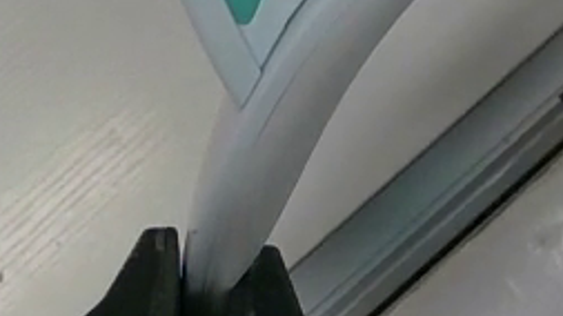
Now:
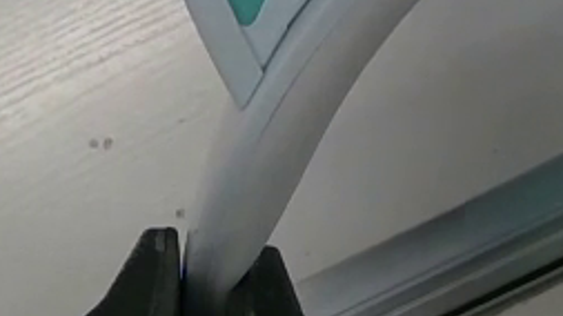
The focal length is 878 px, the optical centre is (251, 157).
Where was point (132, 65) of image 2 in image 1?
[6, 208]
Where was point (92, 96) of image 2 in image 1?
out of view
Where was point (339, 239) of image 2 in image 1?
hidden
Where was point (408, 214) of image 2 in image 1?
hidden
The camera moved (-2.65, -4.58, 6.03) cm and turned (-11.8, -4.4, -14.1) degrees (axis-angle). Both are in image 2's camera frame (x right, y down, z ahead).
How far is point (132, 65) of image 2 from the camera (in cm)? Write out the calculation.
Same point in image 1: (6, 208)
Lens distortion: small
Without the rotation = (6, 208) rotated by (11.8, 4.4, 14.1) degrees = (91, -25)
Shift in y = -25 - 65 = -90 px
Pixels from centre = -25 - 157 = -182 px
Depth = (focal length * move down - pixels from centre * move ahead) / shift = (878 * (-4.58) - (-182) * 6.03) / (-90) = (-4021.24 - (-1097.46)) / (-90) = -2923.78 / (-90) = 32.5 cm
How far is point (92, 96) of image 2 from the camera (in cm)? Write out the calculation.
Same point in image 1: out of view, so can't triangulate
Estimated depth ~ 33.1 cm
